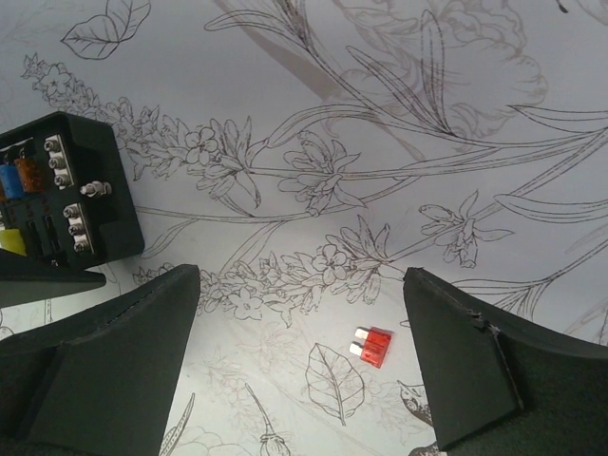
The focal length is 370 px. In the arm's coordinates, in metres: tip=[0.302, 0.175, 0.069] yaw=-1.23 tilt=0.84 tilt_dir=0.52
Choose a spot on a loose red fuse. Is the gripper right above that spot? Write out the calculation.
Loose red fuse: pixel (372, 346)
Where the gripper would land: (319, 256)
Gap right in the image ≈ 0.030 m
Gap up in the image ≈ -0.050 m
Image right, in the arm's axes = (cos(yaw), sin(yaw)) = (cos(-1.23), sin(-1.23)) = (0.334, -0.942)
Image up, in the arm's axes = (-sin(yaw), cos(yaw)) = (0.942, 0.334)
Move = gap right · image right + gap up · image up = 0.030 · (0.334, -0.942) + (-0.050) · (0.942, 0.334) = (-0.037, -0.045) m
New position = tip + move = (0.302, 0.175) + (-0.037, -0.045) = (0.265, 0.130) m
Length of the move = √((-0.037)² + (-0.045)²) = 0.058 m
Lined up (within 0.02 m)? 0.058 ≥ 0.02, so no
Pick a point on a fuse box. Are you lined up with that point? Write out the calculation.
Fuse box: pixel (62, 190)
Where the gripper would land: (319, 256)
Gap right in the image ≈ -0.143 m
Gap up in the image ≈ 0.037 m
Image right, in the arm's axes = (cos(yaw), sin(yaw)) = (cos(-1.23), sin(-1.23)) = (0.334, -0.942)
Image up, in the arm's axes = (-sin(yaw), cos(yaw)) = (0.942, 0.334)
Move = gap right · image right + gap up · image up = -0.143 · (0.334, -0.942) + 0.037 · (0.942, 0.334) = (-0.013, 0.147) m
New position = tip + move = (0.302, 0.175) + (-0.013, 0.147) = (0.289, 0.322) m
Length of the move = √((-0.013)² + 0.147²) = 0.148 m
Lined up (within 0.02 m)? 0.148 ≥ 0.02, so no
